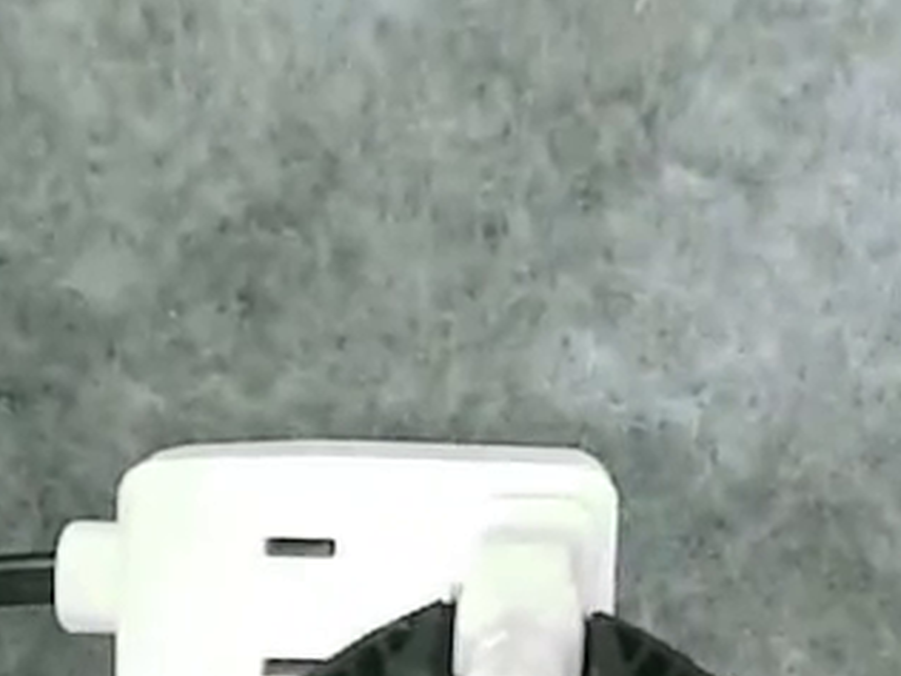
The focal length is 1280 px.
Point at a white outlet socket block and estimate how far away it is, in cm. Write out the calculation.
Location: (337, 583)
Edges: (79, 632), (596, 460)
Span in pixels = √((596 − 79)² + (632 − 460)²) = 545 px
Actual span ≈ 5.5 cm
Depth = focal length × actual span ÷ span in pixels = 1280 × 5.5 ÷ 545 = 12.9 cm
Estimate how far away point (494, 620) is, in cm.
11.5
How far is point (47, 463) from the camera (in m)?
0.139
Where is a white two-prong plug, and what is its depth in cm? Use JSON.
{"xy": [523, 608], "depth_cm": 11.7}
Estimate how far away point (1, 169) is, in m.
0.133
